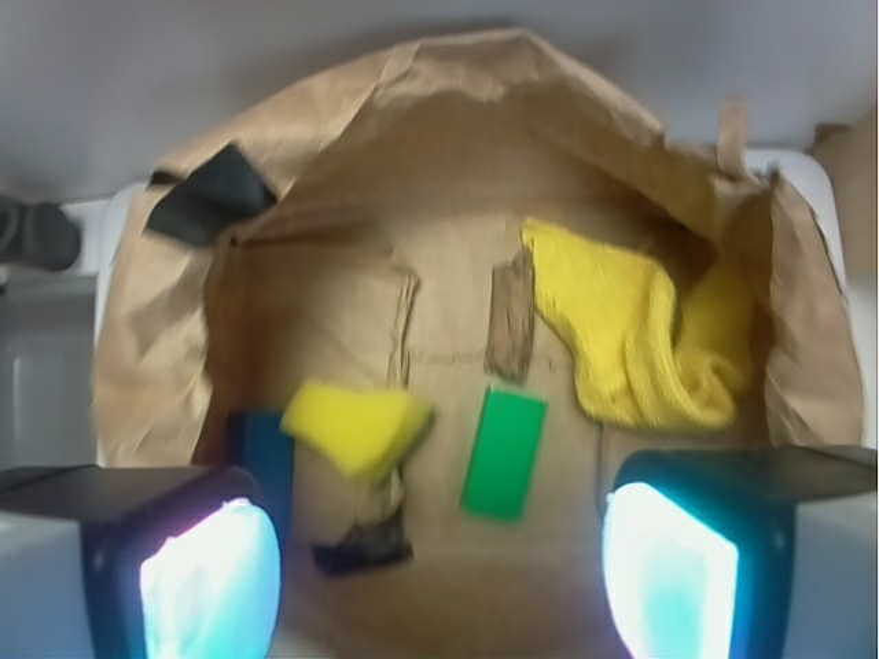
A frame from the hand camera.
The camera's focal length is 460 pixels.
The green block @ <503, 452> is the target; the vertical direction the brown paper bag @ <151, 343> needs to travel in the image is down.
Considering only the image's vertical axis, the way the wood chip lies from the yellow sponge is up.
The vertical direction in the picture that takes the yellow cloth @ <625, 337> to the dark scrap is down.
Relative to the brown paper bag @ <151, 343>, the dark scrap in camera depth is farther.
In image terms, the vertical direction the blue block @ <261, 453> must move to reach the yellow cloth @ <625, 337> is up.
